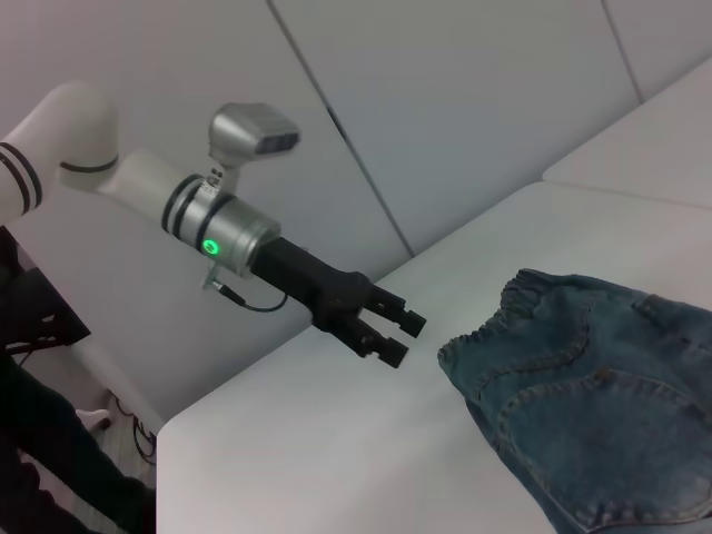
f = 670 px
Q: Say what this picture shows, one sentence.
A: A robot arm with its gripper open is near a denim garment on a white table.
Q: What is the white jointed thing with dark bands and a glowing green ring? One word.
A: Robot
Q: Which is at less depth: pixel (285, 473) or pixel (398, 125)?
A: pixel (285, 473)
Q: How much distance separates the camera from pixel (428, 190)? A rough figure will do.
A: 905mm
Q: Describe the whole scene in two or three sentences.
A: A white robot arm with a black two-finger gripper reaches in from the left over a white table. A piece of blue denim clothing lies on the table at the right, with pale wall panels behind. At the lower left, part of a person in dark trousers is visible beside the table.
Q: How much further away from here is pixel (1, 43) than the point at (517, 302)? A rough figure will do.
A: 101mm
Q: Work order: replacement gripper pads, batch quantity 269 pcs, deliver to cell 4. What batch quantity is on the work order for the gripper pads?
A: 269 pcs
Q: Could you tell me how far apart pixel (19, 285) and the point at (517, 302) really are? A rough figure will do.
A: 1287mm
